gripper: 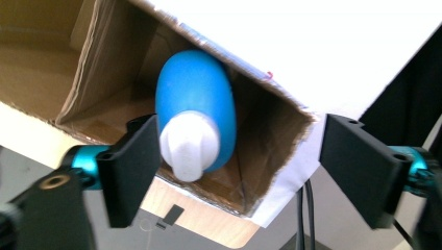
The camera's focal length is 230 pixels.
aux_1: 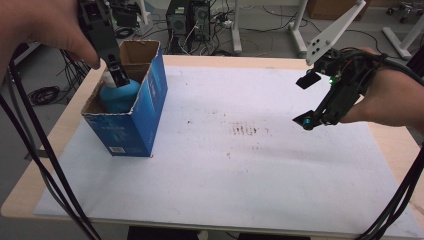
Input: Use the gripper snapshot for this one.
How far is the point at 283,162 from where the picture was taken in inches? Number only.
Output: 6.3
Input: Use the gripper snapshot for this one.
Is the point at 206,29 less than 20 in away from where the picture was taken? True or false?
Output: True.
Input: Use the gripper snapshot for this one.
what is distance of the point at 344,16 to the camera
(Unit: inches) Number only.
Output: 10.8
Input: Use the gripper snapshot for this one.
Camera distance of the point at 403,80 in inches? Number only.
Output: 14.4
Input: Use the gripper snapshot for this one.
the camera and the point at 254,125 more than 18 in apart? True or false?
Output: False.
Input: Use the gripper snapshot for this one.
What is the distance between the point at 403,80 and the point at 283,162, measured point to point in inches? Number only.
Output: 13.3
